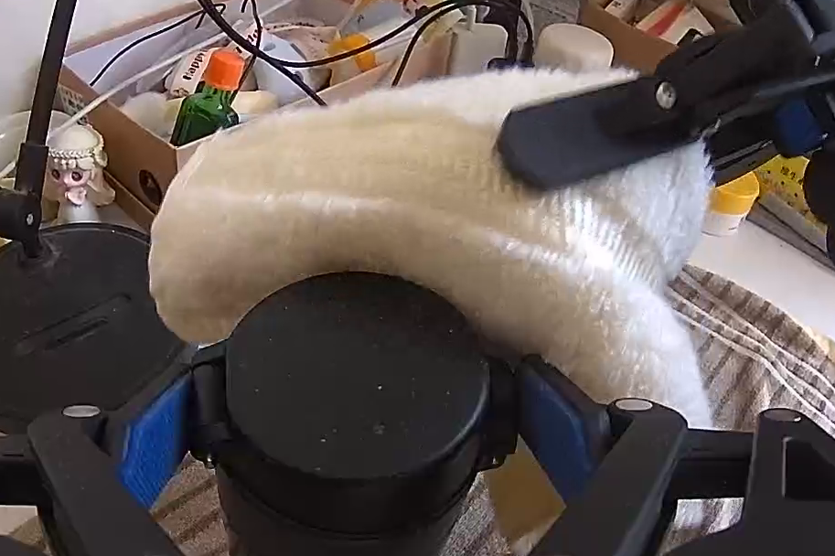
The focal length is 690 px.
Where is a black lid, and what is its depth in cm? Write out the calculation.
Position in the image: (356, 378)
Edges: (226, 393), (484, 414)
Size in the image = √((484 - 226)² + (414 - 393)²) = 259 px
True size ≈ 4.6 cm
Depth = focal length × true size / size in the image = 690 × 4.6 / 259 = 12.3 cm
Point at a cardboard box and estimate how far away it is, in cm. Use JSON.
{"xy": [143, 164], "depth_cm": 41.9}
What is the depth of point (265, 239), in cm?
14.8
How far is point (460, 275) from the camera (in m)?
0.138
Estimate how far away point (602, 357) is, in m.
0.129
